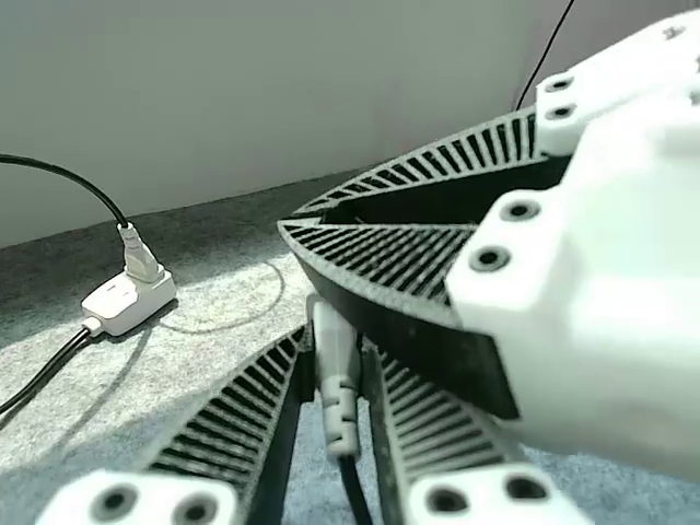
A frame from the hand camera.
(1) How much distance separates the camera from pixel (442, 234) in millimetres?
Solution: 94 millimetres
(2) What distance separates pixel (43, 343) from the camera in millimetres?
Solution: 284 millimetres
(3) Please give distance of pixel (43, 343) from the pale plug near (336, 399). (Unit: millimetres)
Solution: 246 millimetres
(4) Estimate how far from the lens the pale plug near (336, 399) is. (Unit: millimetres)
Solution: 110 millimetres
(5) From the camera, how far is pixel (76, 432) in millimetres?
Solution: 233 millimetres
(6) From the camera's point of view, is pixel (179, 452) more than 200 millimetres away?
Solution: no
